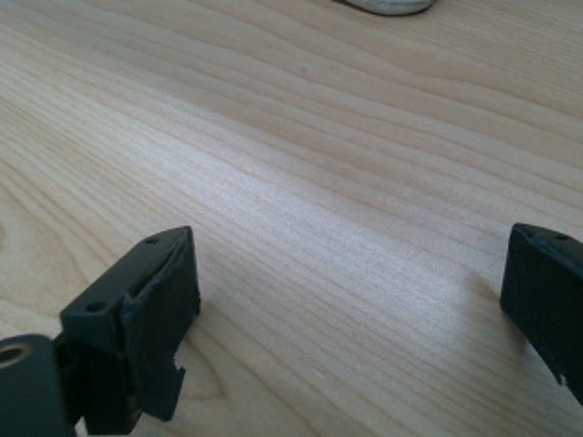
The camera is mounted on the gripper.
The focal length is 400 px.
**Question:** Point (403,197): less than 260mm from camera?
**Answer:** Yes.

**Question:** quick q: point (281,292) under 50mm from the cam?
**Answer:** No.

**Question:** Point (57,203) — depth?
**Answer:** Roughly 127mm.

